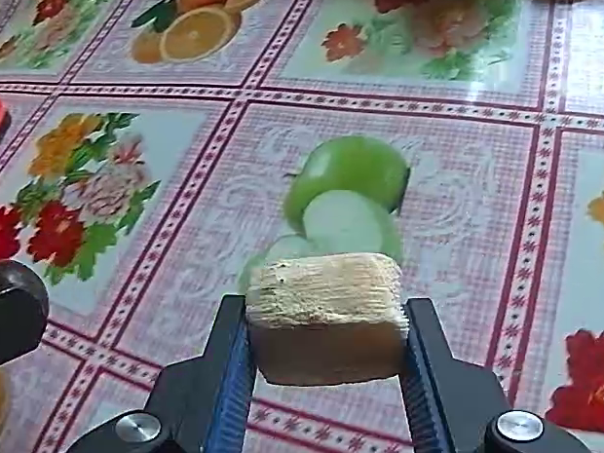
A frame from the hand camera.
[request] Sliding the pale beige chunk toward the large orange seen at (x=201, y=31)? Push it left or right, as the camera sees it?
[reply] Left.
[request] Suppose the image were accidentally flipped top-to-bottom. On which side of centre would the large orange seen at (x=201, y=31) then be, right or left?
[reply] Left.
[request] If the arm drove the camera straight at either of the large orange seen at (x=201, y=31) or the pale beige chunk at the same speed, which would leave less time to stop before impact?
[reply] The pale beige chunk.
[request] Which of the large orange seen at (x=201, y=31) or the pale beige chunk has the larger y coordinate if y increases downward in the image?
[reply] The pale beige chunk.
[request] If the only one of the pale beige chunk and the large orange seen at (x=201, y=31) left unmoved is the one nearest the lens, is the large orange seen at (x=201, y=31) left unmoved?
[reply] No.
